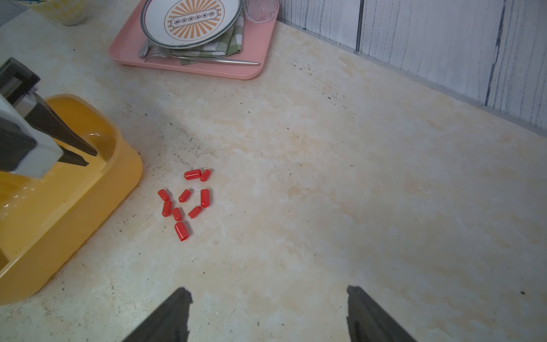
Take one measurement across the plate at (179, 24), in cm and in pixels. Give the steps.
True size ~ 17.6 cm
Edges: (140, 24), (232, 24)
Apparent size = 232 - 140 = 92 px
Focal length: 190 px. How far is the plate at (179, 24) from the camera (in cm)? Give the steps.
Distance from the camera = focal length * true size / apparent size = 190 * 17.6 / 92 = 36.3 cm
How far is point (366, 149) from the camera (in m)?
0.291
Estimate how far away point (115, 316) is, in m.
0.226
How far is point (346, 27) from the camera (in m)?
0.362
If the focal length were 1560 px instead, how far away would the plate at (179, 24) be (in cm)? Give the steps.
Distance from the camera = focal length * true size / apparent size = 1560 * 17.6 / 92 = 298.4 cm
